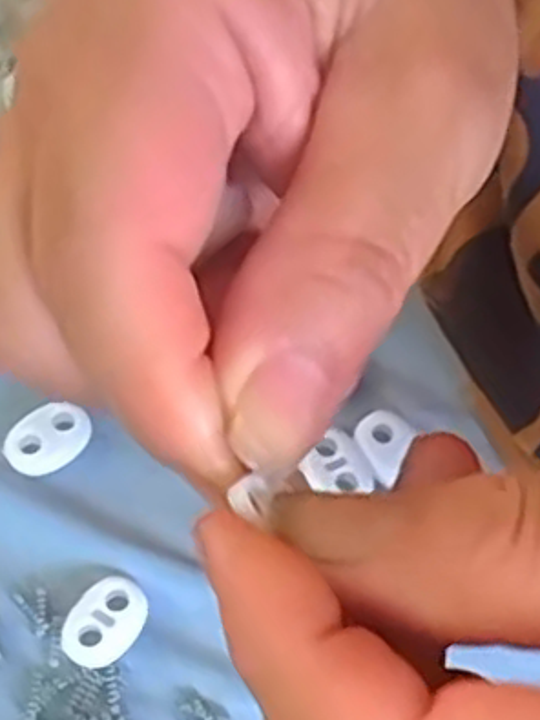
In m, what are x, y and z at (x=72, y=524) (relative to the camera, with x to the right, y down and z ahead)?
(-0.046, 0.039, 0.238)

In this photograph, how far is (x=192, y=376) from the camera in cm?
13.7

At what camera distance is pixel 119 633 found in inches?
8.83

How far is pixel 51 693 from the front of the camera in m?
0.219

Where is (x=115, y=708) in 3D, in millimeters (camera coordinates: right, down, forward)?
(-33, 76, 218)

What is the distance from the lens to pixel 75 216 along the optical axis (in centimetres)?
13.3

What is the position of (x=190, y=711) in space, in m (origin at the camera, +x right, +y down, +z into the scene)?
(-0.017, 0.078, 0.221)

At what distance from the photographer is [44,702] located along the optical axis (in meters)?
0.218

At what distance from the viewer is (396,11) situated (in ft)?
0.514

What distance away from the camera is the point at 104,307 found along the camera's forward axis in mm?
133

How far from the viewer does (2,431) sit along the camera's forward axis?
0.252 m

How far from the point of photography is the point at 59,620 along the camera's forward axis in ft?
0.744
